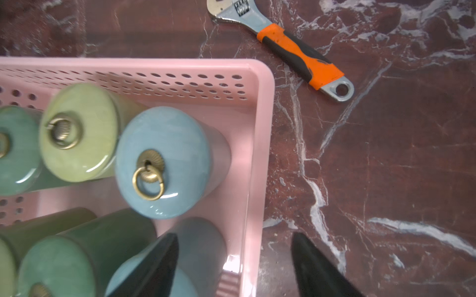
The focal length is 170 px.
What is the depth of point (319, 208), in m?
0.187
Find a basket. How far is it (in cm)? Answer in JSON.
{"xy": [222, 91], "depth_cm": 16.8}
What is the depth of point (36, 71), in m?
0.175
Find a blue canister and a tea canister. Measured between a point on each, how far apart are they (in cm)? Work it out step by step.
Blue canister: at (174, 155), depth ≈ 11.7 cm
Tea canister: at (88, 114), depth ≈ 13.0 cm
Difference in the image plane ≈ 7.7 cm
Depth difference = 13.0 − 11.7 = 1.3 cm
Total distance = √(difference in the image plane² + depth difference²) = √(7.7² + 1.3²) = 7.8 cm
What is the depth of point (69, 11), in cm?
25.9
